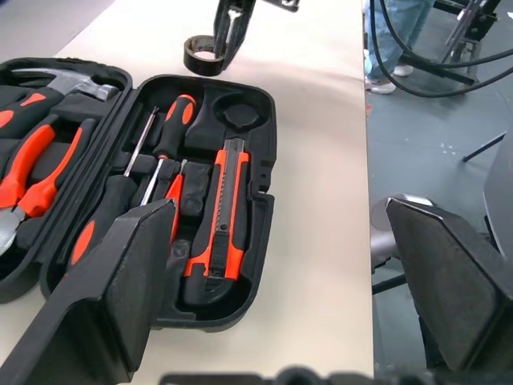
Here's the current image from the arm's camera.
Operator: Could you tell me the width of the orange-and-black utility knife at column 212, row 269 (m)? Just the number.
Robot: 0.035
